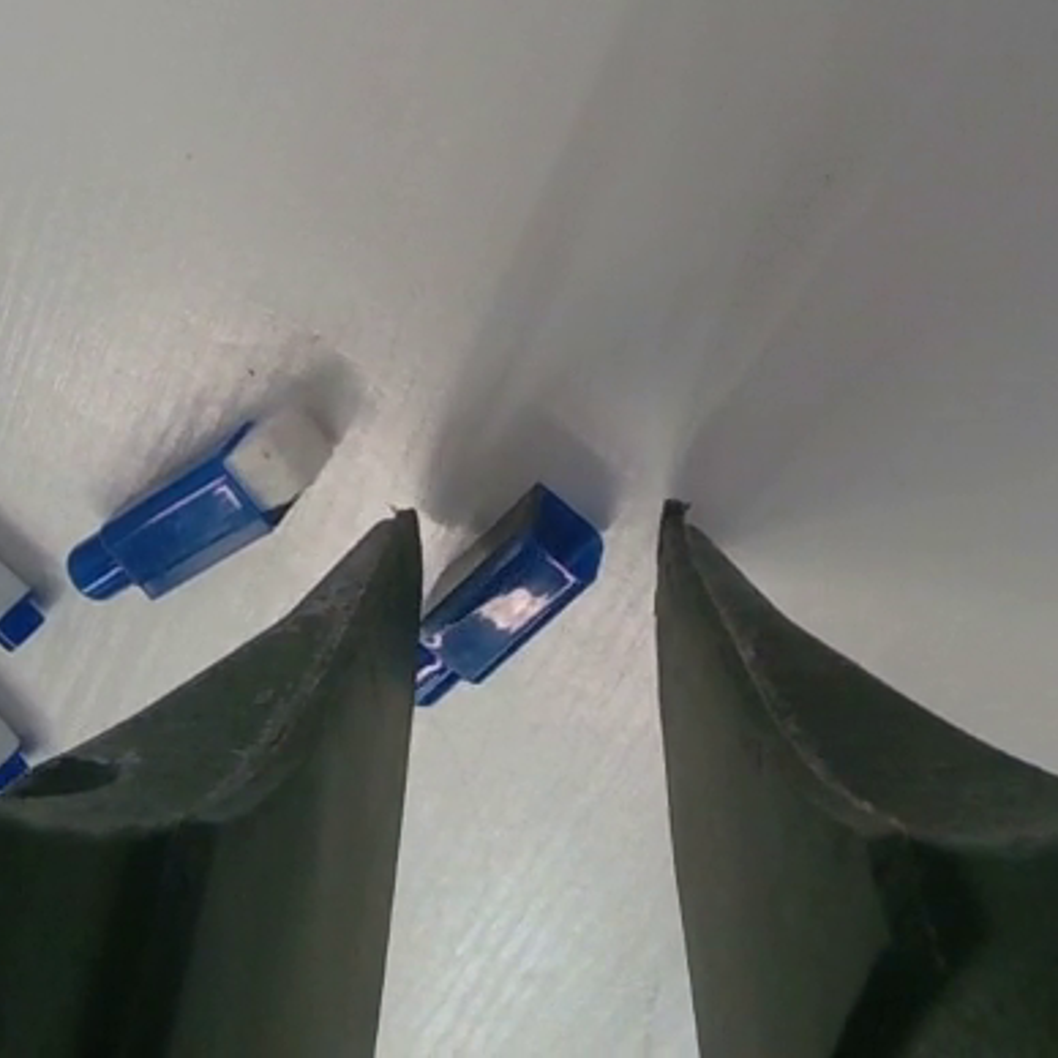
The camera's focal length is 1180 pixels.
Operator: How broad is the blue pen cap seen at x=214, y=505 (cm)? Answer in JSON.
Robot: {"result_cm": 1.3}
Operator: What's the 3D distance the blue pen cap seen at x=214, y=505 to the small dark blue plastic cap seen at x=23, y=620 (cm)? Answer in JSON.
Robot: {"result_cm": 4.5}
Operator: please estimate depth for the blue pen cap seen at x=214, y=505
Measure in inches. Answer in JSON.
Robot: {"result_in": 5.8}
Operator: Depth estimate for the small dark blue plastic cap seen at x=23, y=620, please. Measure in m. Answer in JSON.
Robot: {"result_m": 0.170}
